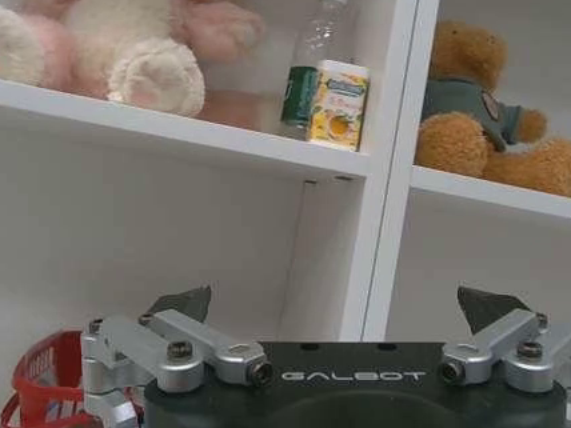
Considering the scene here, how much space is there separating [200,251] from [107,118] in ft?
0.911

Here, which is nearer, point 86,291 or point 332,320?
point 332,320

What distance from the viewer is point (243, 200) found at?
640 millimetres

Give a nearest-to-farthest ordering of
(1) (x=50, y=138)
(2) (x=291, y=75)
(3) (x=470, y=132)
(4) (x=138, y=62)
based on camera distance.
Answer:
(4) (x=138, y=62), (3) (x=470, y=132), (2) (x=291, y=75), (1) (x=50, y=138)

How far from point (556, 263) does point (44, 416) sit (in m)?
0.647

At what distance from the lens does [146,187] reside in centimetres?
61.9

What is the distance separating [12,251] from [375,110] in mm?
433

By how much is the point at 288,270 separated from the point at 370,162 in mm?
266

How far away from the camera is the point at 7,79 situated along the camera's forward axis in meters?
0.403

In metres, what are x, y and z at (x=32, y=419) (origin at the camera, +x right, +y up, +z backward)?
(-0.205, -0.167, -0.444)

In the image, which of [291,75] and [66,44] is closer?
[66,44]

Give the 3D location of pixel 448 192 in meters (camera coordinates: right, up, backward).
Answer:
(0.138, 0.018, -0.433)

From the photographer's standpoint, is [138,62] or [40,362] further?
[40,362]

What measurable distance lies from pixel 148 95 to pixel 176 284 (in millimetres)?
285

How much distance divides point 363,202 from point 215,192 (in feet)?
0.852

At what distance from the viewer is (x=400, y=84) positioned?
422mm

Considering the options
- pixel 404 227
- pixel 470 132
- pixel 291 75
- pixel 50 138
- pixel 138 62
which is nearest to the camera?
pixel 138 62

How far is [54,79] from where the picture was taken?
0.440 m

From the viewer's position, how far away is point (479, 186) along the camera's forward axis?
1.432ft

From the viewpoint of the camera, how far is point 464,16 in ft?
2.240

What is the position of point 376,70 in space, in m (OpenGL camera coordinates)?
(0.079, 0.125, -0.441)

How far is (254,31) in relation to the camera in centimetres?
50.5

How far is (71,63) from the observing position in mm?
462
